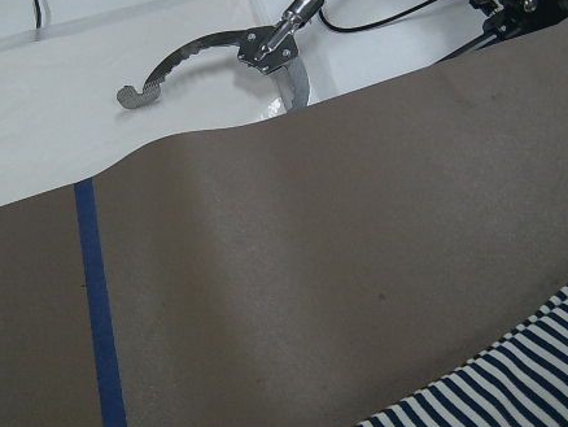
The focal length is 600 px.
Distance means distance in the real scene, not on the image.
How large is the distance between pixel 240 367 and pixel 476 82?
19.0cm

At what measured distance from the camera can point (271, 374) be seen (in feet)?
0.819

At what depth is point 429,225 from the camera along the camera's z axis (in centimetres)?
27.7

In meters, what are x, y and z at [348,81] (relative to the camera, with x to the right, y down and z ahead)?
(0.051, -0.105, 0.479)

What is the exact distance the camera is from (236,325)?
0.865 ft

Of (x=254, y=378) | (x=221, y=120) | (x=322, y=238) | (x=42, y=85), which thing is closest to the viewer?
(x=254, y=378)

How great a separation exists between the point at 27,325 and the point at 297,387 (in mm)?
129

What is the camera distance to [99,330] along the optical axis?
27.1 cm

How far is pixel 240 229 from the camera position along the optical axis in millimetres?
289

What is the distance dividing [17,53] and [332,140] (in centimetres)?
37.8

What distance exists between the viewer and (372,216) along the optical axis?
11.17 inches

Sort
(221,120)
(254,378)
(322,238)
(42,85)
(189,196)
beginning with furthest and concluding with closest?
(42,85)
(221,120)
(189,196)
(322,238)
(254,378)

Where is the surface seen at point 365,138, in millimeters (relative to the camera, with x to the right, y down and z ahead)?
(41, -38, 308)

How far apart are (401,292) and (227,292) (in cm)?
7.6

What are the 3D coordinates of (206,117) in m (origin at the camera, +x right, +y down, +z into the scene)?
(-0.061, -0.076, 0.474)

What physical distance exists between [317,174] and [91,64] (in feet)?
1.029

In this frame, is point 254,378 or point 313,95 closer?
point 254,378

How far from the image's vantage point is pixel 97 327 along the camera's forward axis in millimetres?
272

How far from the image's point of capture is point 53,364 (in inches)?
10.44

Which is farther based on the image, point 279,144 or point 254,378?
point 279,144

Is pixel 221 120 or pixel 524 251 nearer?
pixel 524 251

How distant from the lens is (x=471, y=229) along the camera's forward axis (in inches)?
10.75

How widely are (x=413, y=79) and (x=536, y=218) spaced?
0.331 ft
